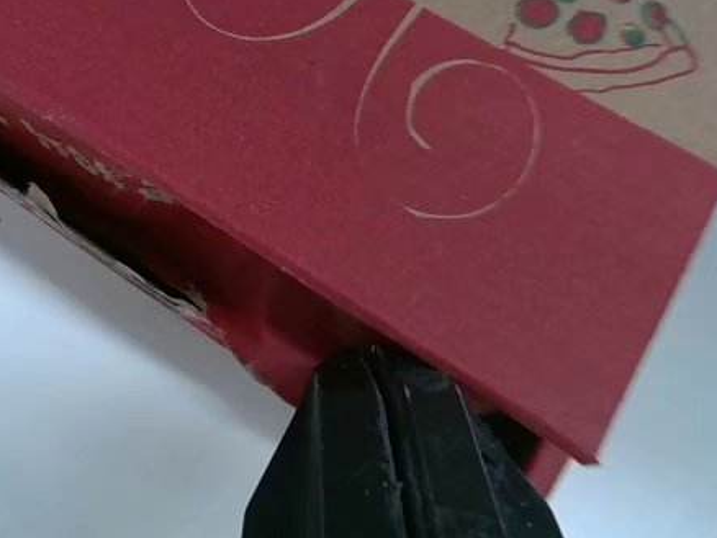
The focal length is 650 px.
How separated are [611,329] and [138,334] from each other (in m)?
0.117

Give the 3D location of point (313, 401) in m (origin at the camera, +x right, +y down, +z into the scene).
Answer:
(-0.005, 0.016, 0.077)

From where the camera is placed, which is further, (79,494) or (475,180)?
(79,494)

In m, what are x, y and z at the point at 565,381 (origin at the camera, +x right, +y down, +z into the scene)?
(0.027, 0.015, 0.086)

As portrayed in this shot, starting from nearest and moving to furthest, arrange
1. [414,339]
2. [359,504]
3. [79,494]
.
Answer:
[359,504], [414,339], [79,494]

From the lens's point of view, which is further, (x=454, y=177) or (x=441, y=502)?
(x=454, y=177)

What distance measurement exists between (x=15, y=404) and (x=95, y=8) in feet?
0.336

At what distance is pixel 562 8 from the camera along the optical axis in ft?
0.364

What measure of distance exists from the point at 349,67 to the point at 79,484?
0.387 ft

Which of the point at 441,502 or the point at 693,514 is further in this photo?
the point at 693,514

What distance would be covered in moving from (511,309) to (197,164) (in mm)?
48

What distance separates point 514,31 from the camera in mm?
107

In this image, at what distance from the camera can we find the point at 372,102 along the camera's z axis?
9.7 cm

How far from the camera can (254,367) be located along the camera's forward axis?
0.114 meters

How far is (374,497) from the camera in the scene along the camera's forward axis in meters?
0.061

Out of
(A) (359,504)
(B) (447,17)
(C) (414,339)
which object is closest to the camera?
(A) (359,504)

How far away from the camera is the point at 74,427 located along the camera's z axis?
0.503 ft

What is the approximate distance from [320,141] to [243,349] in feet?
0.132

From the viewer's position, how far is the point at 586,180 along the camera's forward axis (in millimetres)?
98

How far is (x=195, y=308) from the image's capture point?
11.8cm

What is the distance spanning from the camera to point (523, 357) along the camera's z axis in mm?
86

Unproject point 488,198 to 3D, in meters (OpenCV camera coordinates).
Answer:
(0.018, -0.010, 0.094)
